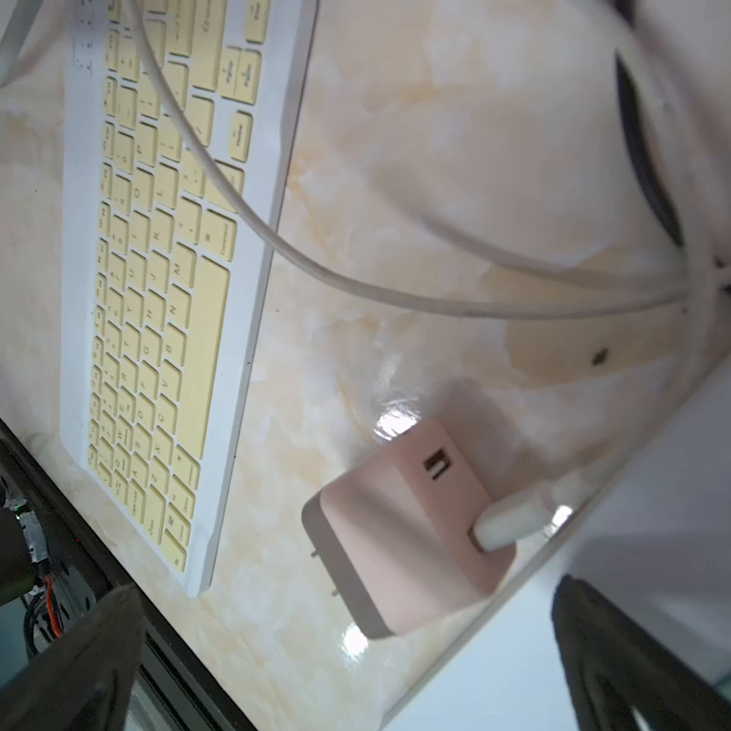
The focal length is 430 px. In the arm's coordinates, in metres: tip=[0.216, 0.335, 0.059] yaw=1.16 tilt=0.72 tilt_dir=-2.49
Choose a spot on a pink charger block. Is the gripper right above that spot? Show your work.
Pink charger block: at (390, 518)
Spot straight below the gripper: (394, 568)
Error right in the image ≈ -0.001 m
Error up in the image ≈ 0.013 m
Image right, in the arm's axes = (cos(yaw), sin(yaw)) = (cos(1.16), sin(1.16)) = (0.399, 0.917)
Image up, in the arm's axes = (-sin(yaw), cos(yaw)) = (-0.917, 0.399)
Move = error right * image right + error up * image up = -0.001 * (0.399, 0.917) + 0.013 * (-0.917, 0.399) = (-0.012, 0.004) m
Goal = tip + move = (0.216, 0.335) + (-0.012, 0.004) = (0.204, 0.339) m
Distance to move = sqrt((-0.012)^2 + 0.004^2) = 0.013 m
Lined up (within 0.02 m)? 0.013 < 0.02, so yes
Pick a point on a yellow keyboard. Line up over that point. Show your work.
Yellow keyboard: at (165, 266)
Spot straight below the gripper: (394, 568)
Error right in the image ≈ -0.127 m
Error up in the image ≈ 0.078 m
Image right, in the arm's axes = (cos(yaw), sin(yaw)) = (cos(1.16), sin(1.16)) = (0.399, 0.917)
Image up, in the arm's axes = (-sin(yaw), cos(yaw)) = (-0.917, 0.399)
Move = error right * image right + error up * image up = -0.127 * (0.399, 0.917) + 0.078 * (-0.917, 0.399) = (-0.122, -0.085) m
Goal = tip + move = (0.216, 0.335) + (-0.122, -0.085) = (0.094, 0.250) m
Distance to move = sqrt((-0.122)^2 + (-0.085)^2) = 0.149 m
Lined up before the move (within 0.02 m)? 0.149 >= 0.02, so no
